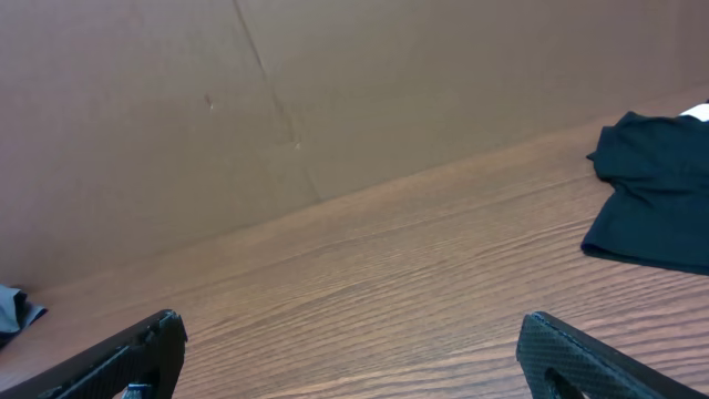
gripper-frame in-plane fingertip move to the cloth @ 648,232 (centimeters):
right by 27.6 / down by 9.6
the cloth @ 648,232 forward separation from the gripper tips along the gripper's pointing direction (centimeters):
22.0
